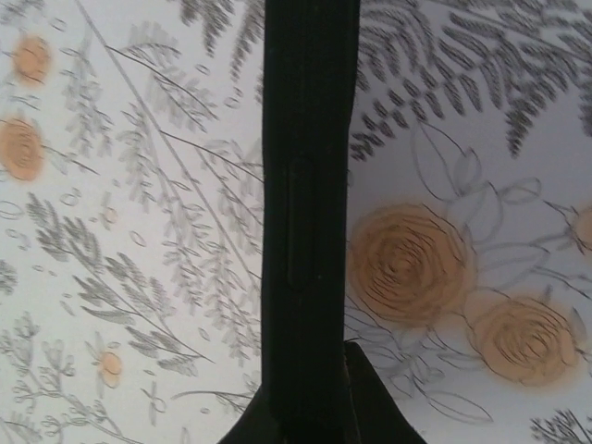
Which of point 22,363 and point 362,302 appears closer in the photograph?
point 362,302

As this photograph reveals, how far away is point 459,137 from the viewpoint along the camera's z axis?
0.11 metres

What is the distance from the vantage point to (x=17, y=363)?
206 mm

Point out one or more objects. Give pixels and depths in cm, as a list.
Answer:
- black case [308, 186]: 5.5 cm

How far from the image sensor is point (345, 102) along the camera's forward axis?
0.06 m

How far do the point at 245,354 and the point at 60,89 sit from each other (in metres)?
0.13

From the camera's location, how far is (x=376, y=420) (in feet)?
0.20

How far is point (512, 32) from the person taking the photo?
104 millimetres

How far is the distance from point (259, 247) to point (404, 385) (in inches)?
2.68

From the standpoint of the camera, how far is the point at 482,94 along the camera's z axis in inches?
4.29

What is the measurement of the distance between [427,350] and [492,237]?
4.1cm

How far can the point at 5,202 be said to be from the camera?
0.627 feet

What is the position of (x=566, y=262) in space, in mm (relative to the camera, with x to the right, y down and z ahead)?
(76, 11, 107)

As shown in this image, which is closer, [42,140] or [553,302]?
[553,302]

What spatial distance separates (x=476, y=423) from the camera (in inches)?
4.82

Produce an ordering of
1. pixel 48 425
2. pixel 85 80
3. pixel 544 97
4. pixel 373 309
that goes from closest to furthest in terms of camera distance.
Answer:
pixel 544 97
pixel 373 309
pixel 85 80
pixel 48 425

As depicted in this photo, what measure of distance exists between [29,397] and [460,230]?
224 mm

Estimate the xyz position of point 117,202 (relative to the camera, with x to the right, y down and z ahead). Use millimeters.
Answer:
(-72, -8, 165)
